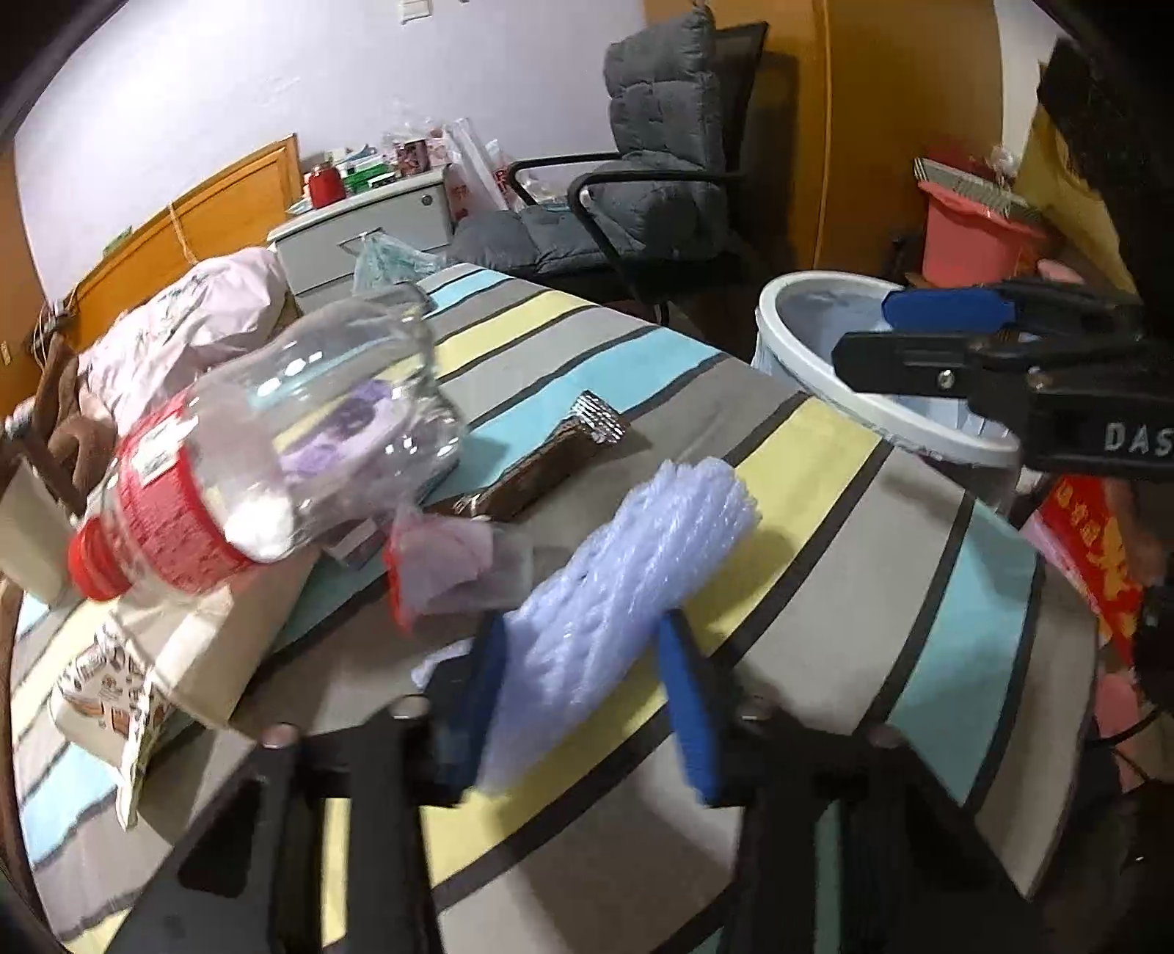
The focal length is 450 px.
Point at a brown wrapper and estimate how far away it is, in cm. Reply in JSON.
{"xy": [535, 474], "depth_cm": 17.0}
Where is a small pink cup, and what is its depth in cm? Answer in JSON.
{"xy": [447, 558], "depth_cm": 12.7}
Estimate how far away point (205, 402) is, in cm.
8.2
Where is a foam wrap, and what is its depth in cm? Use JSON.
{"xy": [624, 580], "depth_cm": 11.4}
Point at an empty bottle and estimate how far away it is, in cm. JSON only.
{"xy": [278, 456], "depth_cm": 8.8}
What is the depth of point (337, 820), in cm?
9.7
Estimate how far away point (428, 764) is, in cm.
6.5
